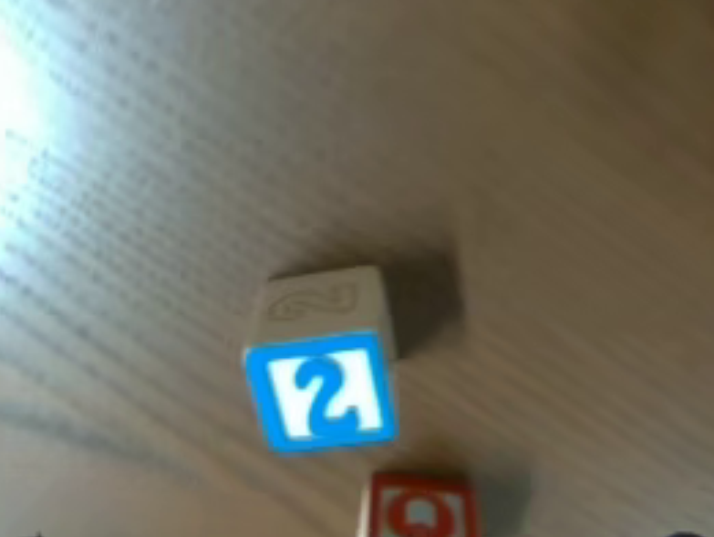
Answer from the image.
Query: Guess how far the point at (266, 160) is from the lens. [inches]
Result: 8.0 in
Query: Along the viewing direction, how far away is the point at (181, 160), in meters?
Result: 0.204 m
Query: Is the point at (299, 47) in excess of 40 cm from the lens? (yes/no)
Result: no
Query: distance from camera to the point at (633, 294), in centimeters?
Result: 21.6 cm
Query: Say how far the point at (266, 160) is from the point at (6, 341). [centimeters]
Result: 8.7 cm
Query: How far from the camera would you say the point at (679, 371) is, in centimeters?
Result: 22.5 cm
